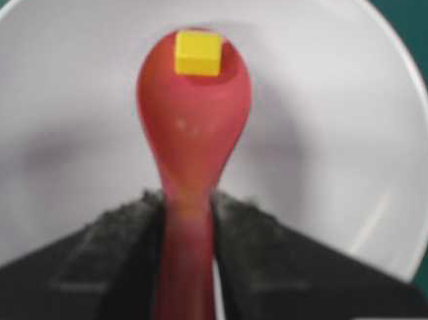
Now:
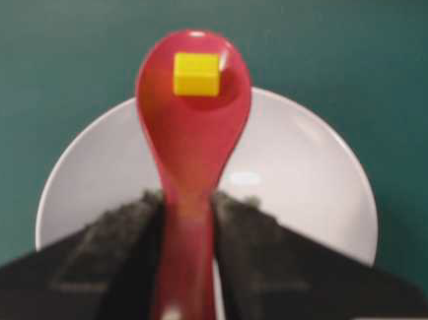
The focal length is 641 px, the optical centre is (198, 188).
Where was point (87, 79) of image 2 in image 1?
out of view
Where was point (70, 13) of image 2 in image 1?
out of view
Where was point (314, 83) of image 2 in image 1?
out of view
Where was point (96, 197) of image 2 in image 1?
[31, 104]
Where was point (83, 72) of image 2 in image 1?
out of view
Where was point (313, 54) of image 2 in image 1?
out of view
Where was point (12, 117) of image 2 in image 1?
out of view
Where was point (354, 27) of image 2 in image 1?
out of view
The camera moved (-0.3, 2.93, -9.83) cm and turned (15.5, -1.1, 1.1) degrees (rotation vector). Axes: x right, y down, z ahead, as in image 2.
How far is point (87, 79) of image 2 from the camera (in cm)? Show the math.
In image 1: out of view, so can't triangulate
Depth ≈ 43.0 cm
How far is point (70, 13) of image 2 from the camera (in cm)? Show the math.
In image 1: out of view, so can't triangulate
Depth ≈ 46.6 cm
